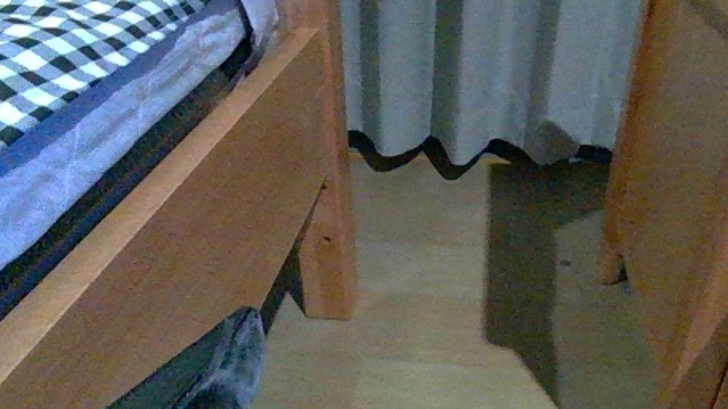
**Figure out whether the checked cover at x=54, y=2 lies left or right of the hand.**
Measured against the claw, the checked cover at x=54, y=2 lies left.

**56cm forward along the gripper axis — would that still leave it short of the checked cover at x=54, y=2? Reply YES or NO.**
NO

